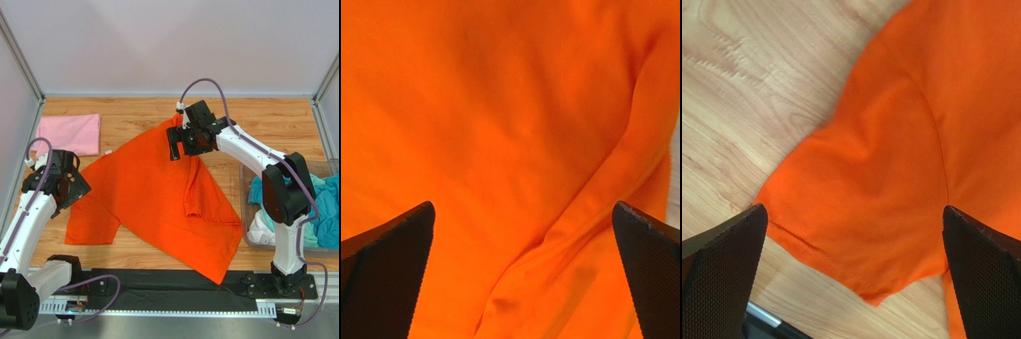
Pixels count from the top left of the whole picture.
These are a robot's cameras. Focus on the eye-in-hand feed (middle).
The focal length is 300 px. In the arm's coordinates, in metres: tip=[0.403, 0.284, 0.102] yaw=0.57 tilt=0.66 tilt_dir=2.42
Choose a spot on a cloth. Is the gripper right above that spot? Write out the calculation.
Cloth: at (462, 127)
Where the gripper would land: (549, 164)
Gap right in the picture ≈ -0.067 m
Gap up in the picture ≈ 0.027 m
Picture right, in the arm's axes = (cos(yaw), sin(yaw)) = (cos(0.57), sin(0.57)) = (0.842, 0.540)
Picture up, in the arm's axes = (-sin(yaw), cos(yaw)) = (-0.540, 0.842)
Move = gap right × picture right + gap up × picture up = -0.067 × (0.842, 0.540) + 0.027 × (-0.540, 0.842) = (-0.071, -0.013) m
Target = tip + move = (0.403, 0.284) + (-0.071, -0.013) = (0.332, 0.271) m
Length of the move = √((-0.071)² + (-0.013)²) = 0.072 m
Lined up (within 0.02 m)? 0.072 ≥ 0.02, so no
